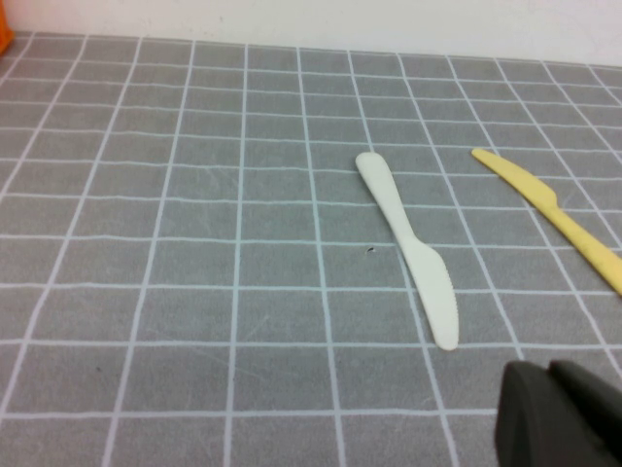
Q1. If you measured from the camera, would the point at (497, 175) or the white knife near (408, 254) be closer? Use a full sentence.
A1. Of the point at (497, 175) and the white knife near (408, 254), the camera is closer to the white knife near (408, 254).

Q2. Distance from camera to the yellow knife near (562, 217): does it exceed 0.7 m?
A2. No

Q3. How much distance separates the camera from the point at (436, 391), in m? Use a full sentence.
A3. From the lens, the point at (436, 391) is about 0.291 m away.

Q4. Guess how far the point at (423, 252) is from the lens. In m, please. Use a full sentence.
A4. The point at (423, 252) lies at roughly 0.360 m from the camera.

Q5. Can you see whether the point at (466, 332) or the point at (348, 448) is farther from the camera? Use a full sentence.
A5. Between the point at (466, 332) and the point at (348, 448), the object deeper in the scene is the point at (466, 332).

